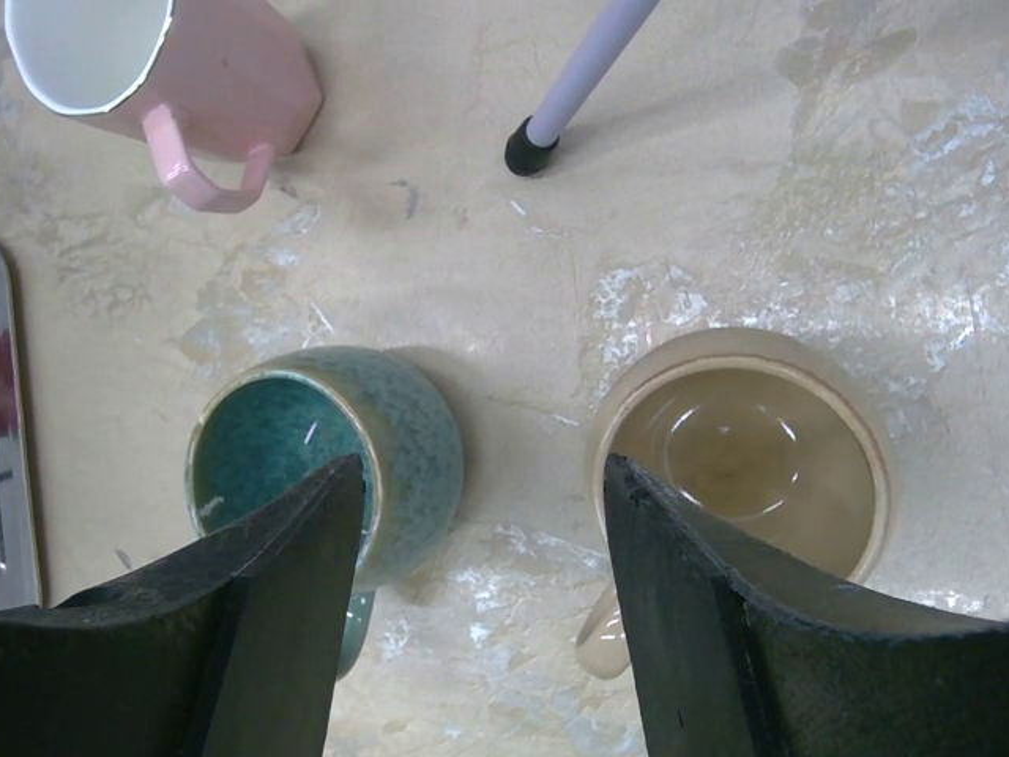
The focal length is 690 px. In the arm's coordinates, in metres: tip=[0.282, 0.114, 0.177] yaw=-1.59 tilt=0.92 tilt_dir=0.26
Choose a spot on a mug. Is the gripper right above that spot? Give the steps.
Mug: pixel (182, 74)
Spot straight below the gripper: (609, 467)
Offset right in the picture ≈ -0.135 m
Offset up in the picture ≈ 0.146 m
Picture right, in the arm's axes = (cos(yaw), sin(yaw)) = (cos(-1.59), sin(-1.59)) = (-0.019, -1.000)
Picture up, in the arm's axes = (-sin(yaw), cos(yaw)) = (1.000, -0.019)
Move = offset right * picture right + offset up * picture up = -0.135 * (-0.019, -1.000) + 0.146 * (1.000, -0.019) = (0.149, 0.132) m
Goal = tip + move = (0.282, 0.114) + (0.149, 0.132) = (0.431, 0.246) m
Distance to move = sqrt(0.149^2 + 0.132^2) = 0.199 m
Lined up (within 0.02 m)? 0.199 >= 0.02, so no
